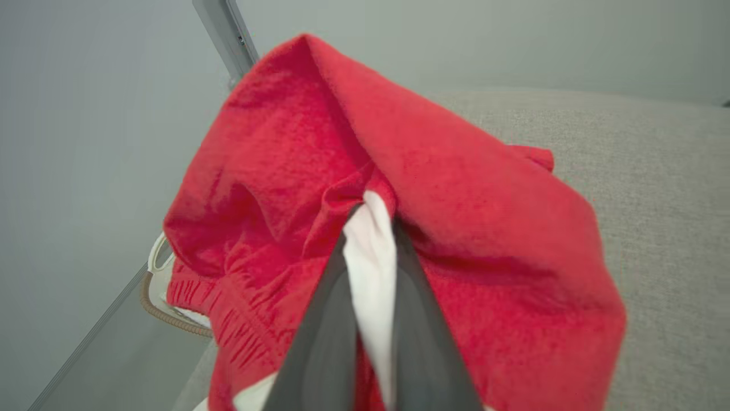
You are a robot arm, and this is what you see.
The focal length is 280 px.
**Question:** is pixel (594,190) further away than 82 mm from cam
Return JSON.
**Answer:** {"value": true}

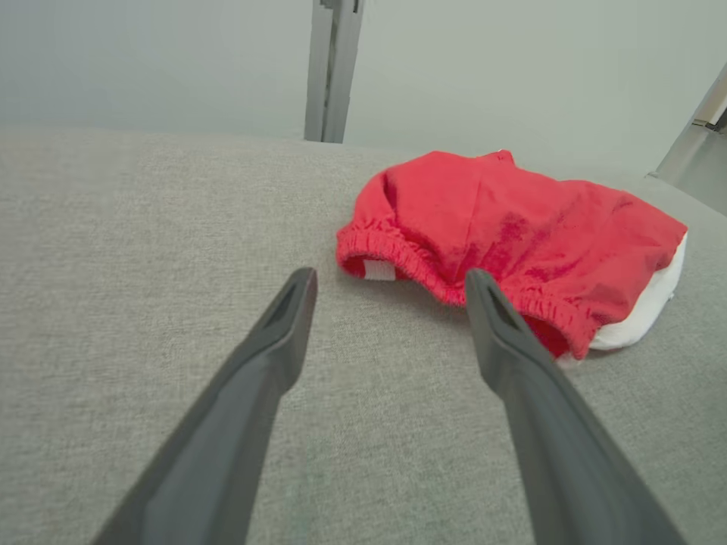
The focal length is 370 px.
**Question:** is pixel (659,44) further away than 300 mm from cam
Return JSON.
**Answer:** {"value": true}

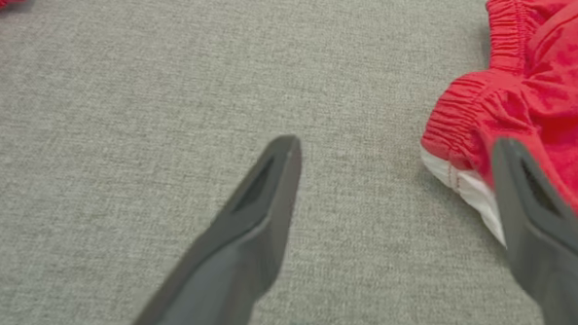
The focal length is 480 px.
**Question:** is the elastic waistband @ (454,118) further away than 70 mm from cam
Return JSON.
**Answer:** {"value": true}

